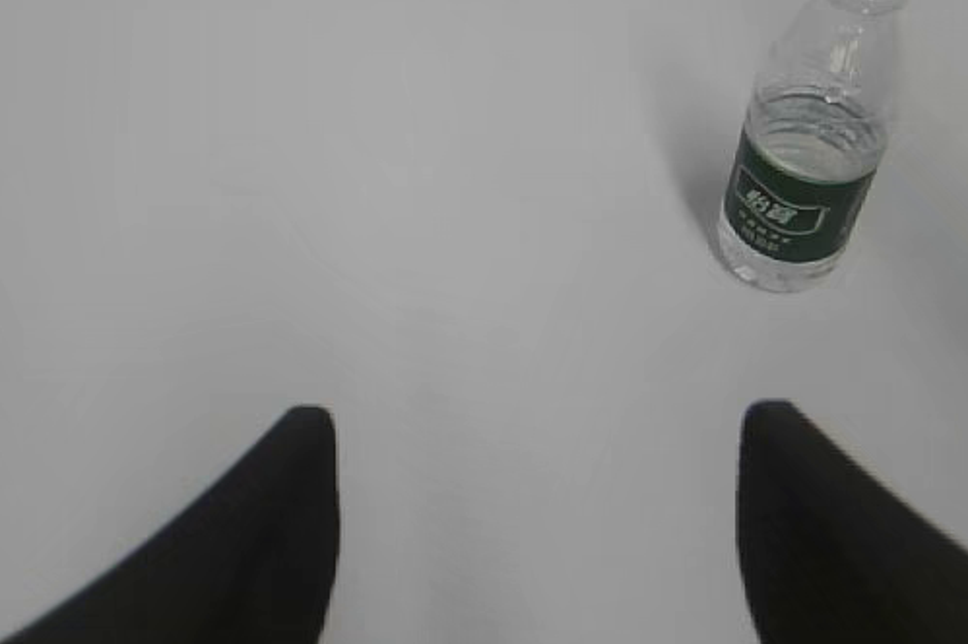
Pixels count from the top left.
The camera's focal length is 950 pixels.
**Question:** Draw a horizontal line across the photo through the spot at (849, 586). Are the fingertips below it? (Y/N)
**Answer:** N.

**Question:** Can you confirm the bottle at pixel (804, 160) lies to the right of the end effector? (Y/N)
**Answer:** Y.

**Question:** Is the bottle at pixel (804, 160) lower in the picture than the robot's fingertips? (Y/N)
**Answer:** N.

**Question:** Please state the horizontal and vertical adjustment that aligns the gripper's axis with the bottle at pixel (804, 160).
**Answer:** 10.9 cm to the right, 4.8 cm down.

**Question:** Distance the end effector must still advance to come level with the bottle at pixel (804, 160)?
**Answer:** 26.5 cm.

